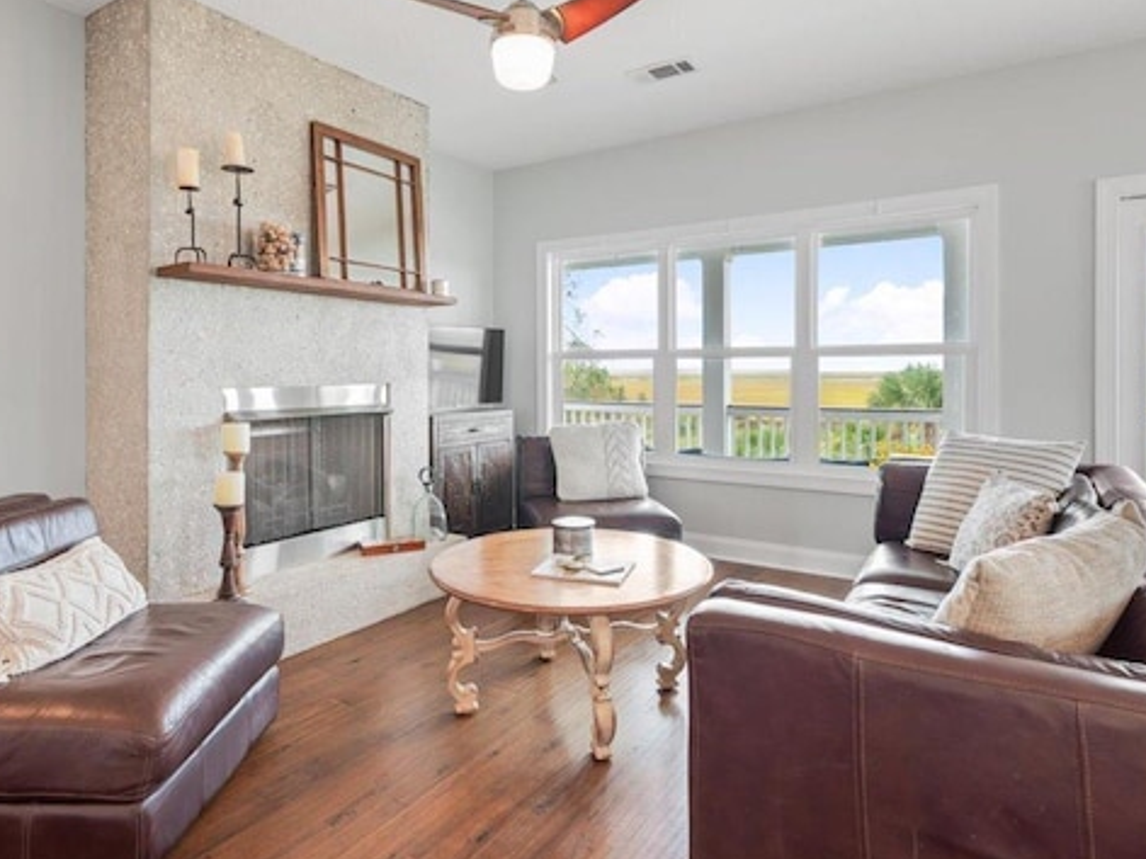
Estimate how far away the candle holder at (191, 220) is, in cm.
281.4
